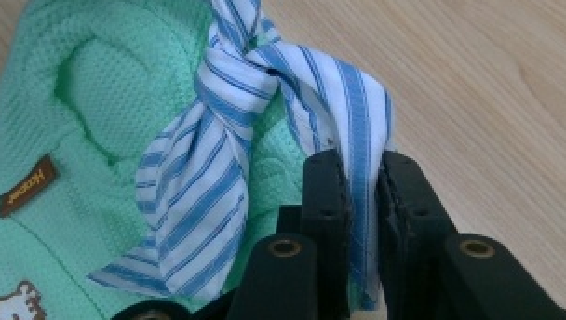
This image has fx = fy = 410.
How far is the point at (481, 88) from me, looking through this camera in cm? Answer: 17.3 centimeters
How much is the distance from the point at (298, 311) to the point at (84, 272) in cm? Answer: 10.5 centimeters
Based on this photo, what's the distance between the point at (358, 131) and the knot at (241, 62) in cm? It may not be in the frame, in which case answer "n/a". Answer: 3.0 centimeters
